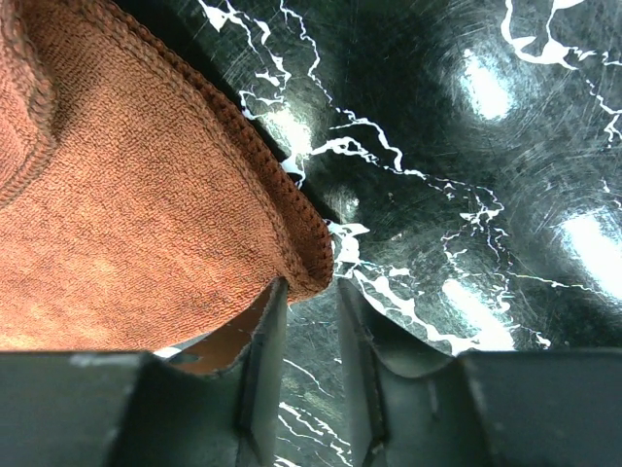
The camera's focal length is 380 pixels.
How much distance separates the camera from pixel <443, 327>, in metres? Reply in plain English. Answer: It's roughly 0.165 m from the lens.
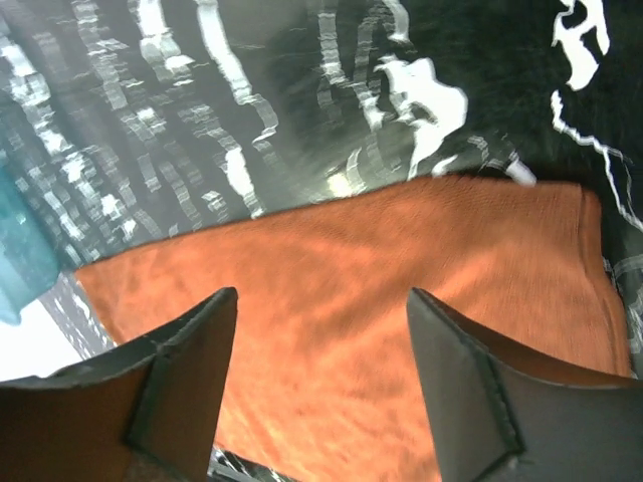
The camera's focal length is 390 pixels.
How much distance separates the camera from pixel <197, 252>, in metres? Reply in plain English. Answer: It's roughly 0.305 m from the lens.
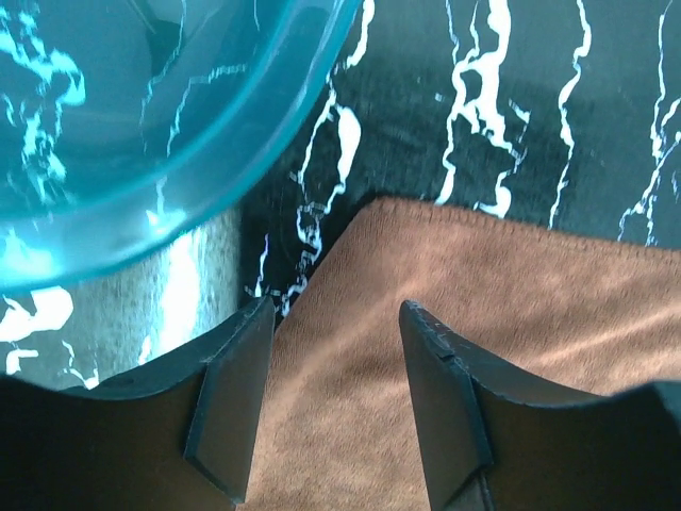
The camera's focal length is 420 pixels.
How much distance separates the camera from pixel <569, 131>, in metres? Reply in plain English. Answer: It's roughly 0.172 m from the lens.
